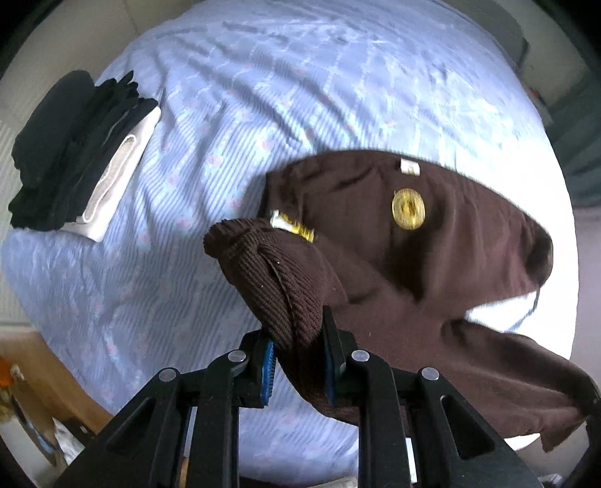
Input: Where in the image can you see the pale blue bed? If it isn't there, say "unknown".
Output: (263, 94)
